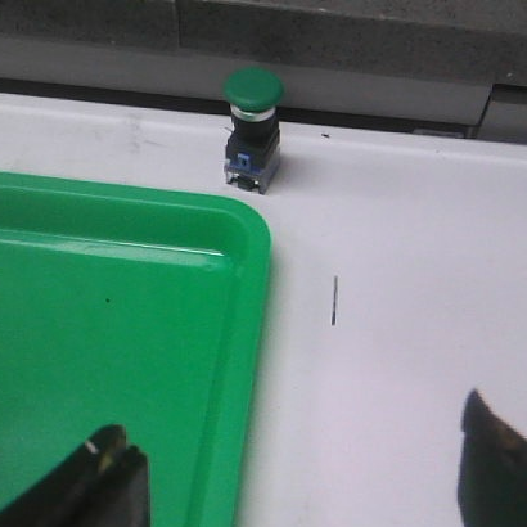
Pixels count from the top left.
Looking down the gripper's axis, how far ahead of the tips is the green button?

around 317 millimeters

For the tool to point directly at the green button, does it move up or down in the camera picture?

up

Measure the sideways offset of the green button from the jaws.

left 25 millimeters

